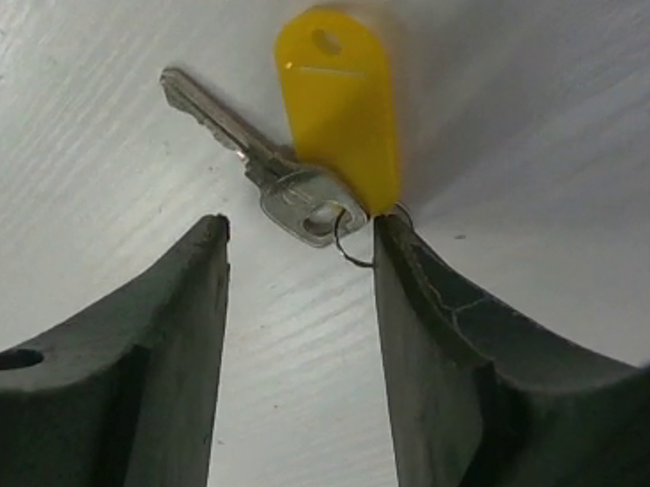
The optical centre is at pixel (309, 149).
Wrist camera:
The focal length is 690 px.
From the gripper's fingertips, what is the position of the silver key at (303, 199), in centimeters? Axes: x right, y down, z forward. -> (0.1, -0.6, -0.2)
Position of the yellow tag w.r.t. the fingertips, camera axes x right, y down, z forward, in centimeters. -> (0.7, -3.1, -2.1)
